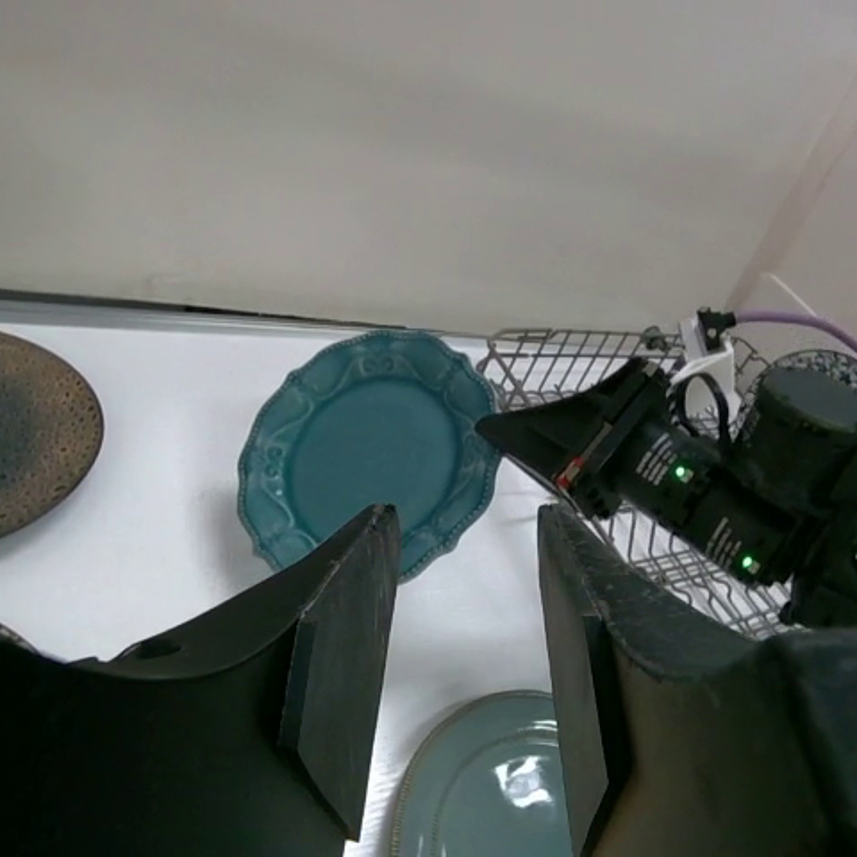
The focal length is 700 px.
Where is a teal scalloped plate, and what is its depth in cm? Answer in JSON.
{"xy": [370, 424], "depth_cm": 49.6}
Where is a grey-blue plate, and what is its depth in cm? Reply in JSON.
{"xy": [481, 790], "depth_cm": 46.0}
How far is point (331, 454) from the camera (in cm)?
49.5
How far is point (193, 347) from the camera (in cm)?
68.4
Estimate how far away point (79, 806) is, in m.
0.04
